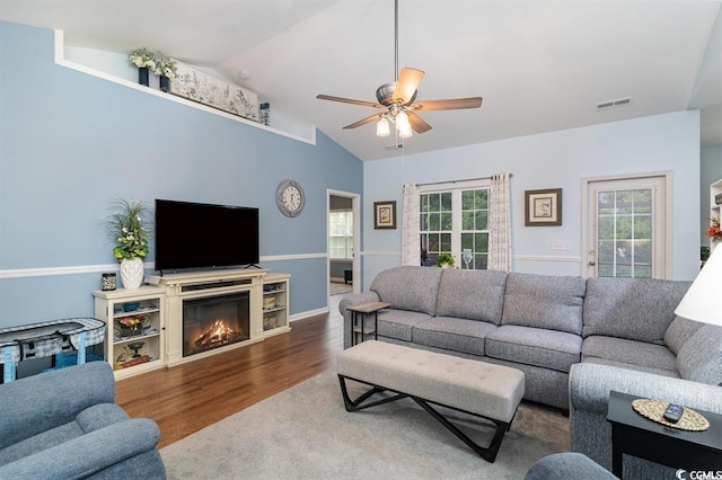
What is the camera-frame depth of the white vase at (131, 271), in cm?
340.2
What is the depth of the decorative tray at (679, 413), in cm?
128.6
